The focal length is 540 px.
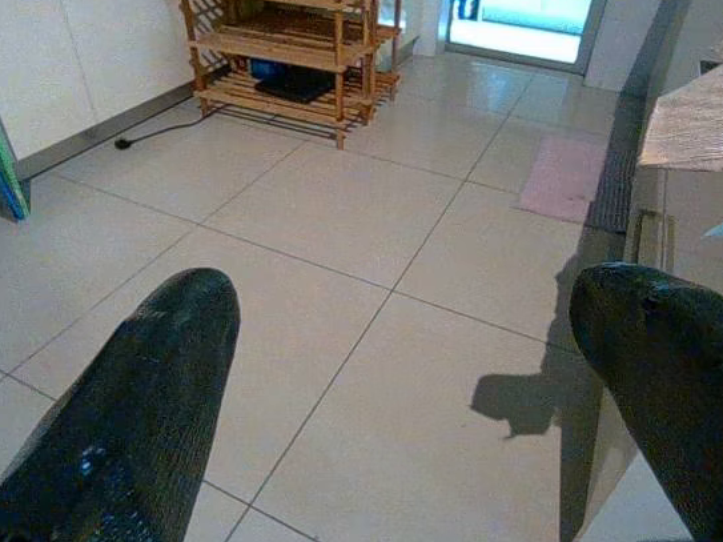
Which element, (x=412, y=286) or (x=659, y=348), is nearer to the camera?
(x=659, y=348)

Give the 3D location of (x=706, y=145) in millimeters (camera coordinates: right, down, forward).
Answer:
(209, -76, 317)

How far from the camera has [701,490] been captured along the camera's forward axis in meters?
0.072

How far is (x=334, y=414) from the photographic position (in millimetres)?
967

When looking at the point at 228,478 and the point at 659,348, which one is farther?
the point at 228,478

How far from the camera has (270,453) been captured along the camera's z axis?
0.910 meters

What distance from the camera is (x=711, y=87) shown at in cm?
32.2

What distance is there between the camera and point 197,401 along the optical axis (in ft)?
0.266

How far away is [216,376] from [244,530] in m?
0.827

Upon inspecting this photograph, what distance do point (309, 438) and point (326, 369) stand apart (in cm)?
15.0

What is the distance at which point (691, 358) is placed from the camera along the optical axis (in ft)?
0.234

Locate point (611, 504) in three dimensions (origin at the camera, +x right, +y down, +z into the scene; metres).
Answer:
(0.304, 0.283, 0.654)

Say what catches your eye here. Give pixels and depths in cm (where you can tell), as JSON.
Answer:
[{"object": "cloth-draped table", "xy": [722, 116], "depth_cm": 31.4}, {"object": "pink mat", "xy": [558, 177]}, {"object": "wooden rack", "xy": [292, 39]}]

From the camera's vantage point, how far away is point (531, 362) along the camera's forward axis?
1.067 m

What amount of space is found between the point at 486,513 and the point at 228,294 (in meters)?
0.864

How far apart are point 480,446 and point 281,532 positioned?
0.353 metres

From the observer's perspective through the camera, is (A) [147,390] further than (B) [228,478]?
No

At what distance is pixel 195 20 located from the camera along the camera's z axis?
68.37 inches
